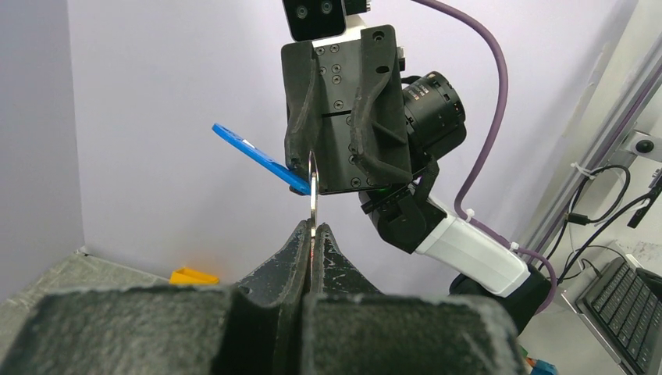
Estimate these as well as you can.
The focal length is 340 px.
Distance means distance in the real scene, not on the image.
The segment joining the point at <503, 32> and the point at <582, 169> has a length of 29.1cm.
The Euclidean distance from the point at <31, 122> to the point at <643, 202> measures 102.7cm.
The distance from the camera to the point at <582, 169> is 61.2cm.
